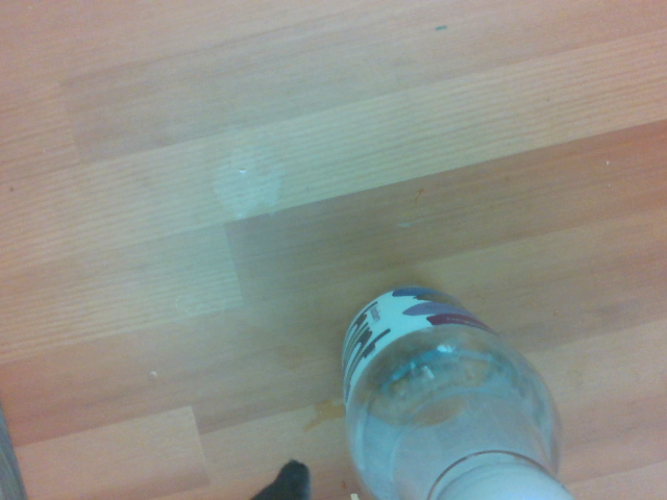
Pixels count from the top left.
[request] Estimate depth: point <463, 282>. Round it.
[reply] 32 cm
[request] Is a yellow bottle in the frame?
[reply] Nope
